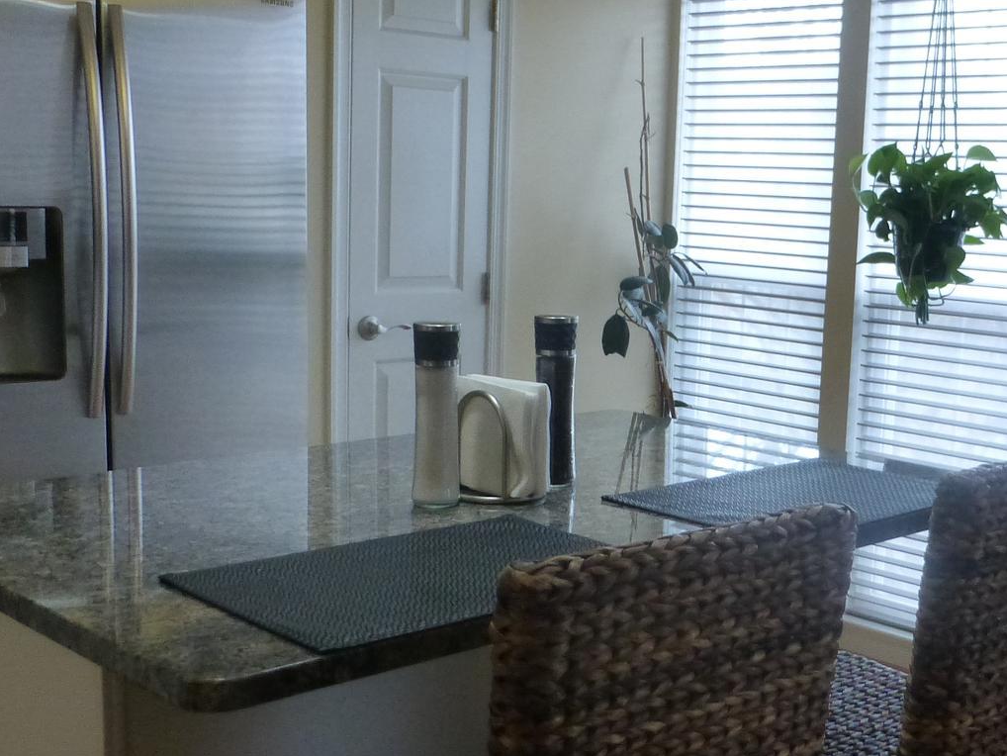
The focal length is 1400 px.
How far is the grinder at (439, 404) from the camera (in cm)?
188.1
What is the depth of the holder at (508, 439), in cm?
198.4
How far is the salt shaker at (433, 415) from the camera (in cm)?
188.1
